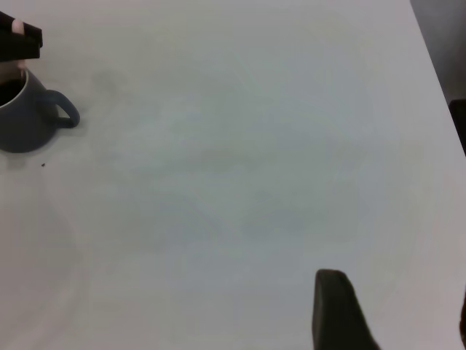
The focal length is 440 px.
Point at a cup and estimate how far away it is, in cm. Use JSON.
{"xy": [31, 120], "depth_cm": 51.3}
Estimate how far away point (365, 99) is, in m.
0.59
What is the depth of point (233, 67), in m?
0.62
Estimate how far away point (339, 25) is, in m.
0.66
